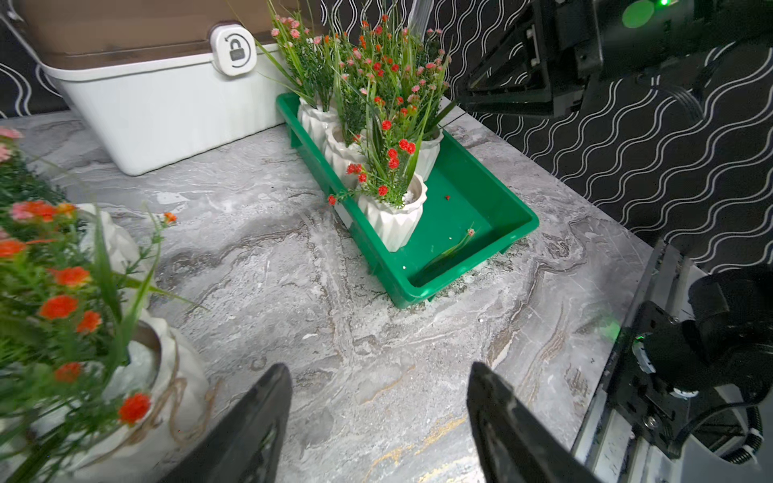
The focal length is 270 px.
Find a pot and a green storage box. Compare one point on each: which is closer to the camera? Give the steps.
Pot: at (393, 222), depth ≈ 31.5 cm
Green storage box: at (481, 205), depth ≈ 44.4 cm
Compare the depths: 31.5 < 44.4
Answer: pot
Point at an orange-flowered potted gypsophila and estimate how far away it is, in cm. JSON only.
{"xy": [103, 418], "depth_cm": 12.4}
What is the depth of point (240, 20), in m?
0.312
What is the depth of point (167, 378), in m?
0.174
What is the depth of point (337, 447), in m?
0.231
